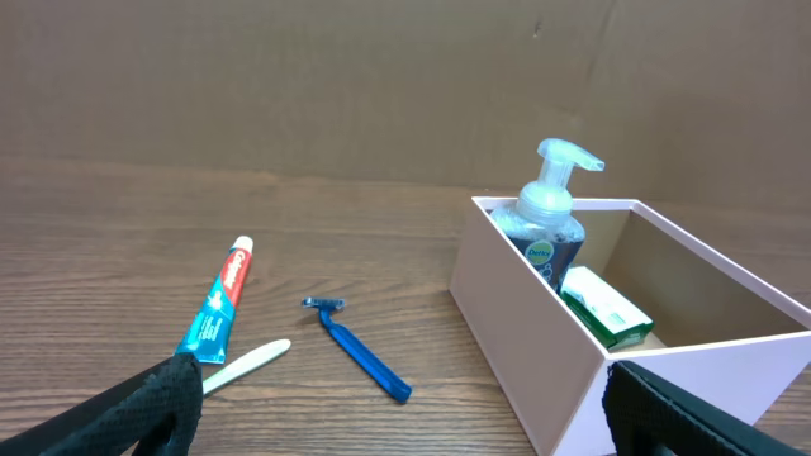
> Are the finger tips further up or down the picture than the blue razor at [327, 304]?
In the picture, the finger tips appear further down.
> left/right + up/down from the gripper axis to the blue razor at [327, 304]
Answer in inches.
The sideways and vertical offset from the gripper's axis to the blue razor at [327, 304] is 2.7 inches to the left and 5.5 inches down.
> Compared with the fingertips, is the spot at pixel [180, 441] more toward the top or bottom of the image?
The spot at pixel [180, 441] is nearer the bottom of the image than the fingertips.
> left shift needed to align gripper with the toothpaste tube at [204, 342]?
Yes
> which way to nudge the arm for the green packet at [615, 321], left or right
Looks like right.
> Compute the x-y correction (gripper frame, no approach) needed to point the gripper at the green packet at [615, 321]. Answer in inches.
In the tool frame, pointing the fingers straight at the green packet at [615, 321] calls for a shift of 7.3 inches to the right and 6.3 inches down.
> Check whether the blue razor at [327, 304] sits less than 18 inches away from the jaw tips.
Yes
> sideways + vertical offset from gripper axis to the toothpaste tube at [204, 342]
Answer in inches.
The in-plane displacement from the gripper axis to the toothpaste tube at [204, 342] amounts to 5.7 inches to the left and 5.1 inches down.
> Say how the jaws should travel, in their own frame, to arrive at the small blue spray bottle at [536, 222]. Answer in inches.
It's 4.0 inches to the right, 2.6 inches down and 8.8 inches forward.
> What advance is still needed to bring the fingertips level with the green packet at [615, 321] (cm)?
It's 22.0 centimeters.
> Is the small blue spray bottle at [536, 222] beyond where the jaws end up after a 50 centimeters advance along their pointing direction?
No
